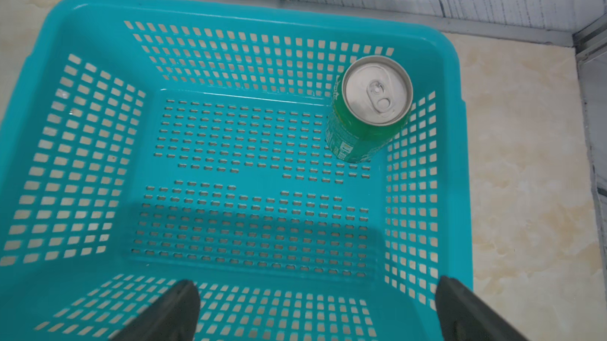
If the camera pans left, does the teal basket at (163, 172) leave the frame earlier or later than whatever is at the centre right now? later
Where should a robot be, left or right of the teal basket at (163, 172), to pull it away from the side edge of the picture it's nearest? right
